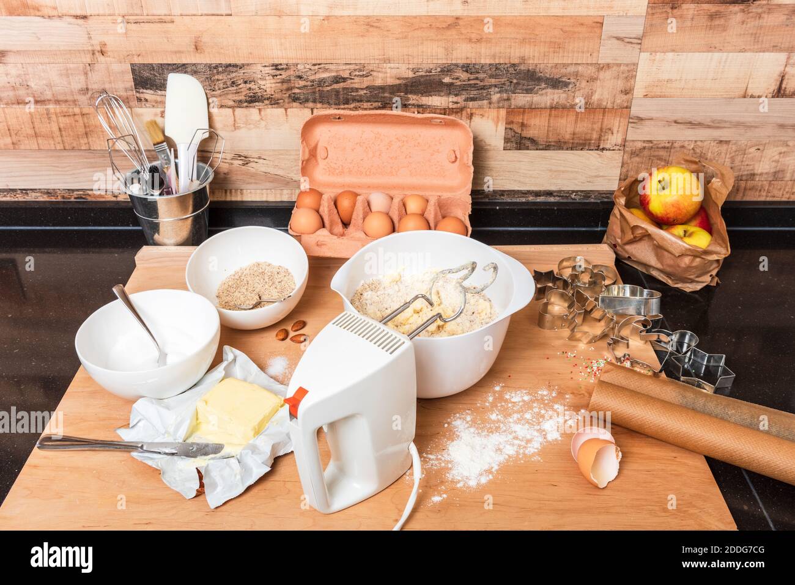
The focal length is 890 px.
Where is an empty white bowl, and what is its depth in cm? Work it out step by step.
Position in the image: (138, 354)
Opposite edges: (81, 359), (219, 327)
Span in pixels = sqrt((219 - 81)^2 + (359 - 327)^2) = 142 px
Actual span ≈ 17.3 cm
Depth = focal length * actual span / span in pixels = 890 * 17.3 / 142 = 108.4 cm
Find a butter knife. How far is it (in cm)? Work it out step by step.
Position in the image: (129, 446)
Opposite edges: (37, 442), (222, 449)
Span in pixels = sqrt((222 - 37)^2 + (449 - 442)^2) = 185 px
Actual span ≈ 20.1 cm
Depth = focal length * actual span / span in pixels = 890 * 20.1 / 185 = 96.7 cm
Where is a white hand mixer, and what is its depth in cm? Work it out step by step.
Position in the image: (361, 403)
Opposite edges: (320, 510), (440, 272)
Span in pixels = sqrt((440 - 320)^2 + (510 - 272)^2) = 267 px
Actual span ≈ 26.5 cm
Depth = focal length * actual span / span in pixels = 890 * 26.5 / 267 = 88.3 cm
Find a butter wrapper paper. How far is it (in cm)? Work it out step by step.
Position in the image: (181, 422)
Opposite edges: (124, 439), (288, 422)
Span in pixels = sqrt((288 - 124)^2 + (439 - 422)^2) = 165 px
Actual span ≈ 18.2 cm
Depth = focal length * actual span / span in pixels = 890 * 18.2 / 165 = 98.2 cm
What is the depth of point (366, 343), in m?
0.888
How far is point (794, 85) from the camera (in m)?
1.339
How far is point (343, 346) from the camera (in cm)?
88.6
